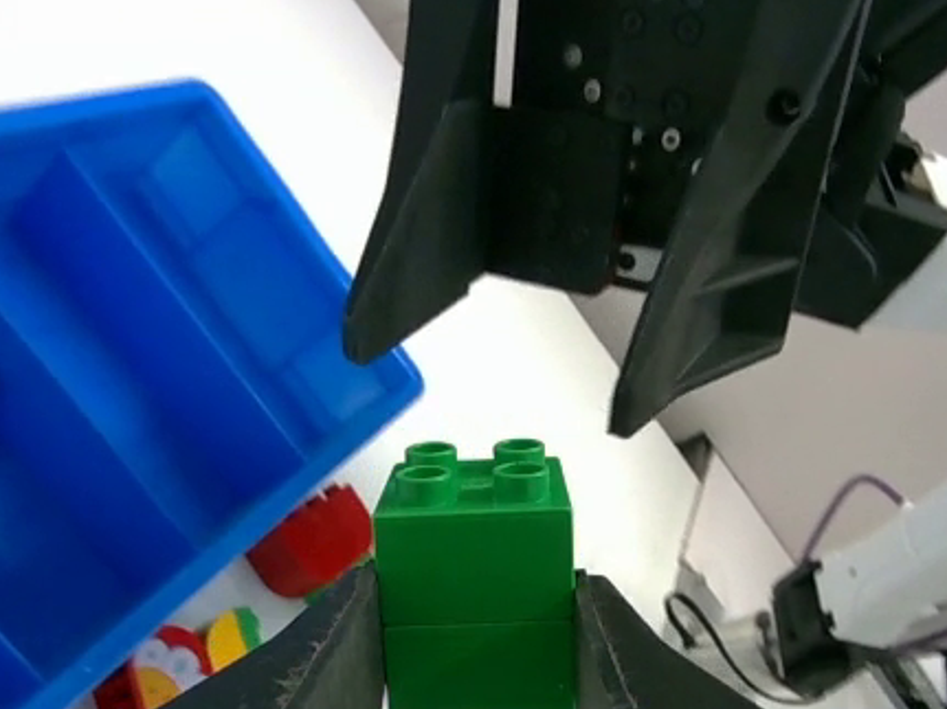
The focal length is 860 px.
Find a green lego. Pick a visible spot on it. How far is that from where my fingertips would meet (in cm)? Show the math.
Where the fingertips would meet: pixel (478, 591), depth ≈ 14.9 cm
Green lego: pixel (473, 536), depth ≈ 13.5 cm
Forward = object depth - fingertip depth = 13.5 - 14.9 = -1.4 cm
Right of the fingertips ≈ 0.0 cm
Down from the fingertips ≈ -1.0 cm
Total distance = √(forward² + right² + down²) = √((-1.4)² + 0.0² + (-1.0)²) = 1.7 cm
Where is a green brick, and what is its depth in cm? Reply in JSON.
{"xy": [453, 674], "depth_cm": 14.2}
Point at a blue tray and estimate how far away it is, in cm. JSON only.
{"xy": [110, 246], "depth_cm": 40.1}
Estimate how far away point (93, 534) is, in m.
0.38
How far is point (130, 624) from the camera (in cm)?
30.2
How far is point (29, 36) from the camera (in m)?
0.47
